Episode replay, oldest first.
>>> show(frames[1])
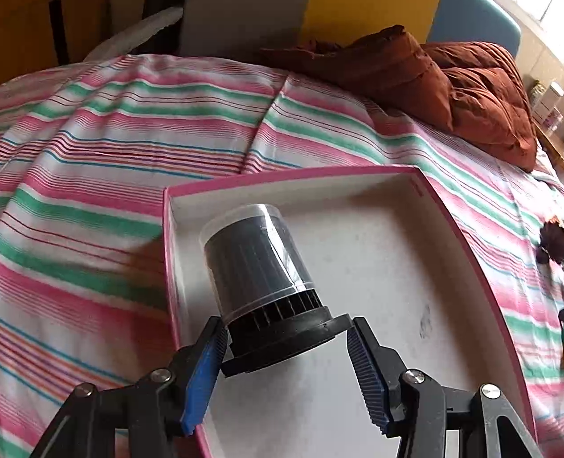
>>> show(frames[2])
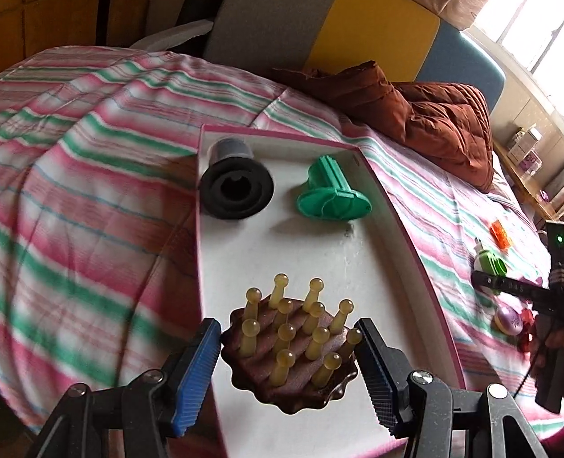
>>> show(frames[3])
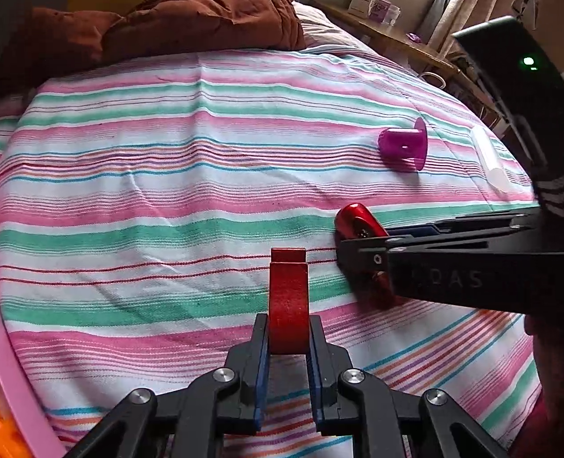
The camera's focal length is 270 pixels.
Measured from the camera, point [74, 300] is 10.8 cm away.
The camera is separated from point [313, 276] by 15.6 cm.
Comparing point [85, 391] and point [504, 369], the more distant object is point [504, 369].
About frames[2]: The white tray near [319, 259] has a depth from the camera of 22.9 cm.
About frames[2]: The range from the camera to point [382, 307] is 21.8 cm.
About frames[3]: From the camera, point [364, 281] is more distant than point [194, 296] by 3.2 cm.
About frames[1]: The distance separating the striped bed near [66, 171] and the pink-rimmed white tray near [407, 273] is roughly 28.9 cm.
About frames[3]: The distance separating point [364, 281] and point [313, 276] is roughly 3.4 cm.
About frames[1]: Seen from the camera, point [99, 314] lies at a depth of 12.9 cm.
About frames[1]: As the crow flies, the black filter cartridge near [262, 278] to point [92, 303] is 11.3 cm.
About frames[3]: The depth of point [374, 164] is 24.4 cm.
